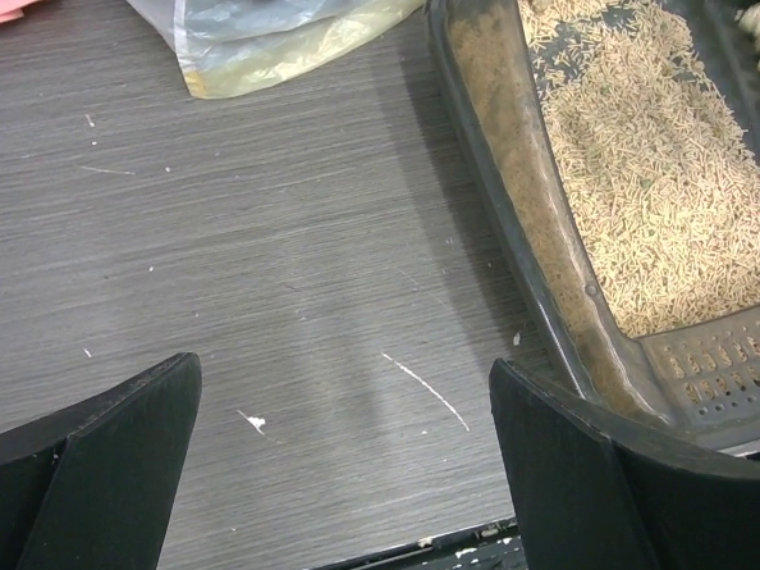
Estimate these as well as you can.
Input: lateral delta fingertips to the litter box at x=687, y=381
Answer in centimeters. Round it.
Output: 19 centimeters right
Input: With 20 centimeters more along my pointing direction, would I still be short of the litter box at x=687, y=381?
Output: no
